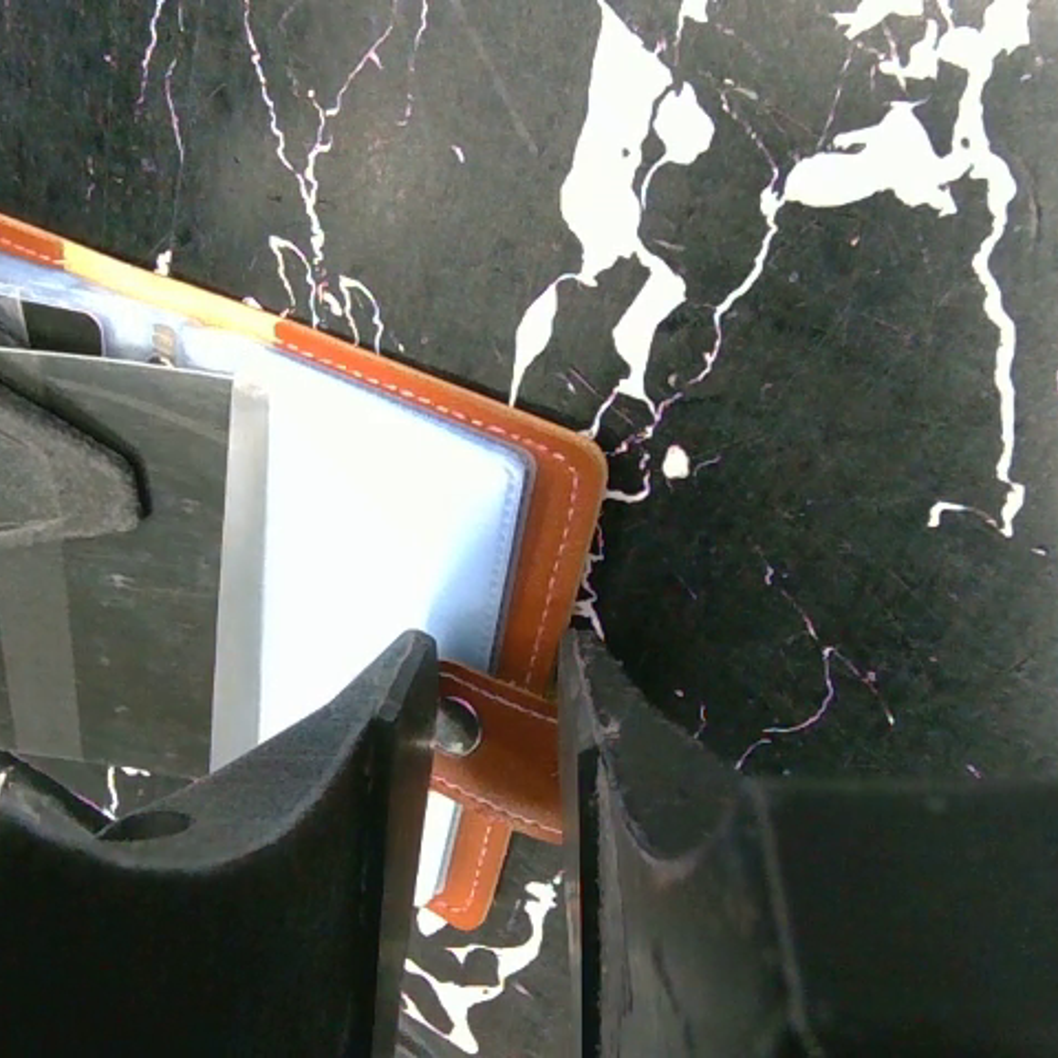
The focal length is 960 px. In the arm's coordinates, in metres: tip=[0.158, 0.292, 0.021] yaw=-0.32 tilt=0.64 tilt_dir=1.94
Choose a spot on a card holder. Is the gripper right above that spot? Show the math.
Card holder: at (497, 781)
Spot straight below the gripper: (498, 644)
Gap right in the image ≈ 0.002 m
Gap up in the image ≈ -0.020 m
Image right, in the arm's axes = (cos(yaw), sin(yaw)) = (cos(-0.32), sin(-0.32)) = (0.949, -0.315)
Image up, in the arm's axes = (-sin(yaw), cos(yaw)) = (0.315, 0.949)
Move = gap right * image right + gap up * image up = 0.002 * (0.949, -0.315) + (-0.020) * (0.315, 0.949) = (-0.004, -0.020) m
New position = tip + move = (0.158, 0.292) + (-0.004, -0.020) = (0.154, 0.272) m
Length of the move = sqrt((-0.004)^2 + (-0.020)^2) = 0.02040 m
Lined up (within 0.02 m)? 0.02040 >= 0.02, so no
